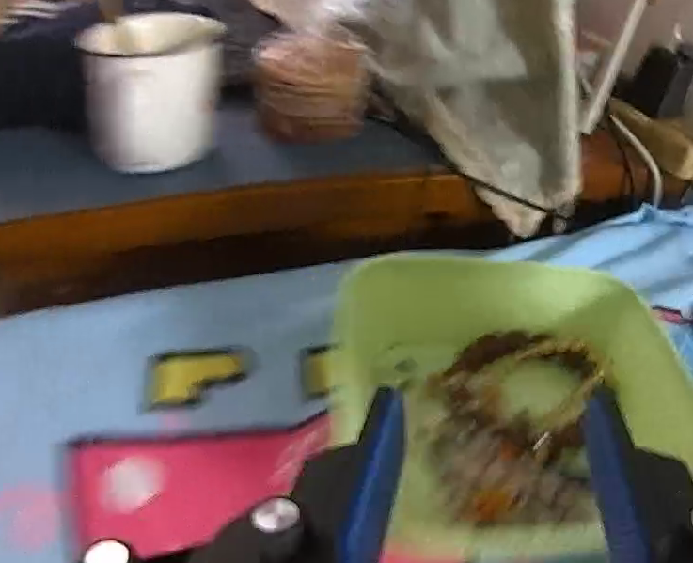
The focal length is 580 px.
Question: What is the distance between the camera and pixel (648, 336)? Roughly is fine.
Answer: 29 centimetres.

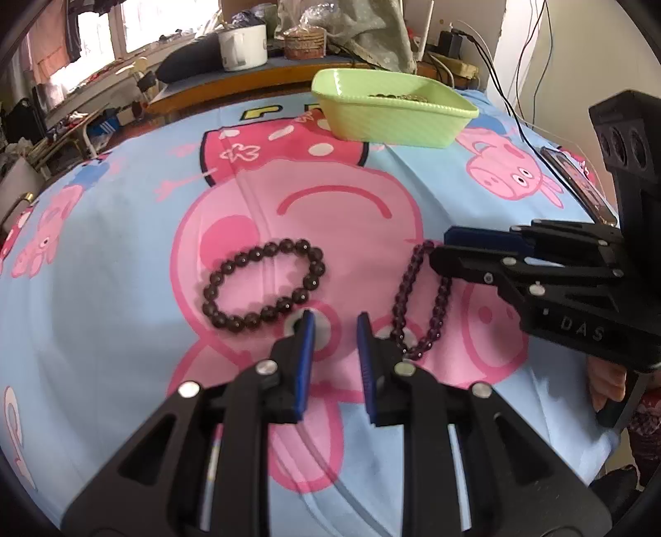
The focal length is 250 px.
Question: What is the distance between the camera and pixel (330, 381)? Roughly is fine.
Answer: 11 centimetres.

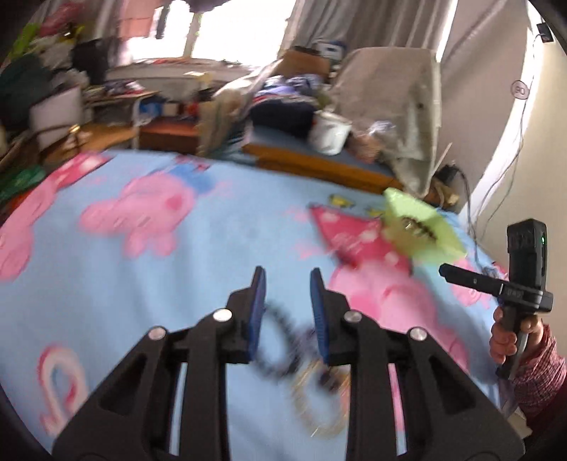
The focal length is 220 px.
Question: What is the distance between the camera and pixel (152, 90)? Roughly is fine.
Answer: 133 centimetres.

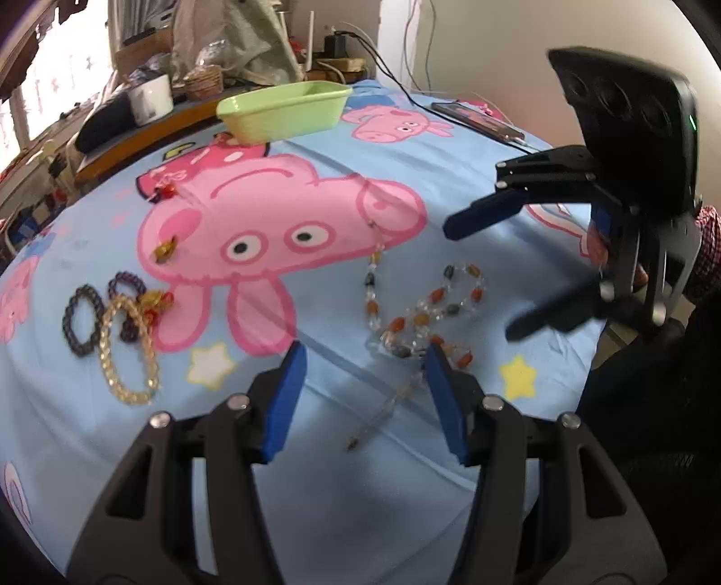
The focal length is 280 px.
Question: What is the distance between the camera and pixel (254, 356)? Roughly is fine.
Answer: 13 centimetres.

